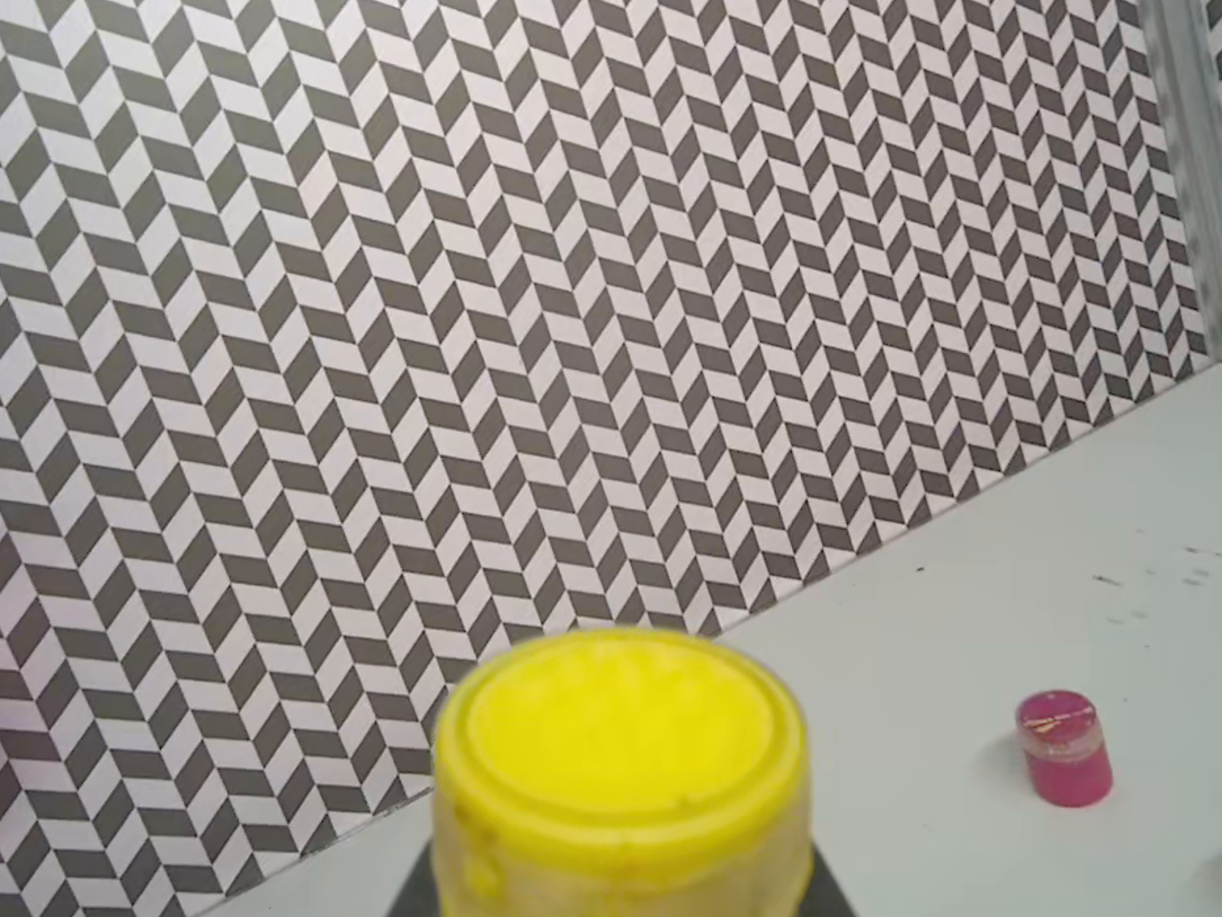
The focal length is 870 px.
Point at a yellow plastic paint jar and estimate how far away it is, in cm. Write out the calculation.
Position in the image: (624, 796)
Edge pixels: (433, 855), (810, 855)
Size in pixels = 810 − 433 = 377 px
Physical size ≈ 3.0 cm
Depth = focal length × physical size ÷ size in pixels = 870 × 3.0 ÷ 377 = 6.9 cm
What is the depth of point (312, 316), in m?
0.547
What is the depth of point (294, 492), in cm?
55.3
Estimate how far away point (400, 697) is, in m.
0.586
